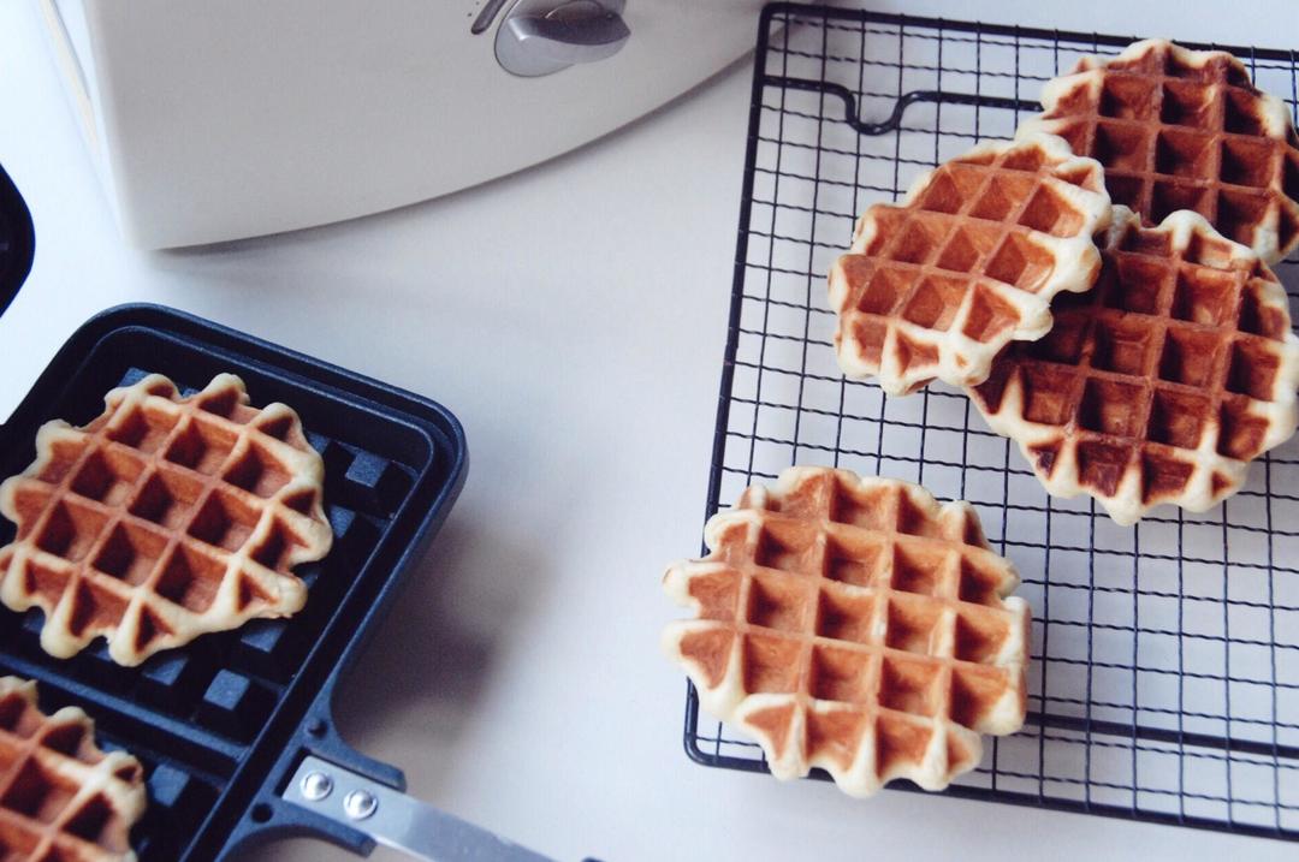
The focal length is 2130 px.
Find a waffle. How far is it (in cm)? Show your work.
Location: (854, 629)
Edge pixels: (677, 564), (1022, 701)
Span in pixels = √((1022 − 677)² + (701 − 564)²) = 371 px
Real span ≈ 10.3 cm
Depth = focal length × real span ÷ span in pixels = 2130 × 10.3 ÷ 371 = 59.1 cm
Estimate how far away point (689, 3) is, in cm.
68.4
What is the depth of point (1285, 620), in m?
0.63
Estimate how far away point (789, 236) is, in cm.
70.0
